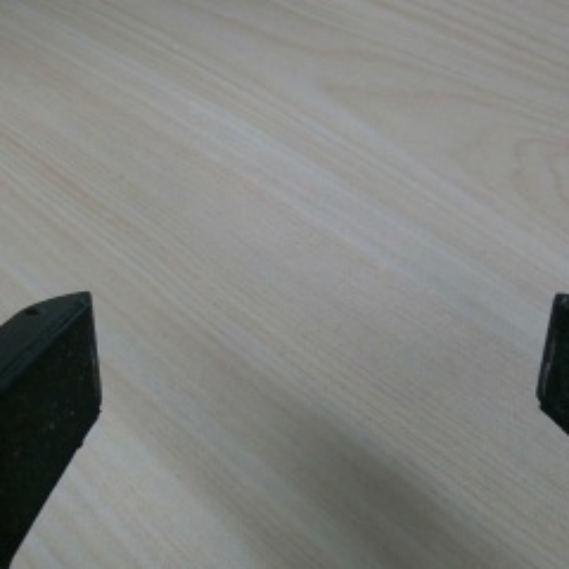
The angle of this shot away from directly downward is 24°.
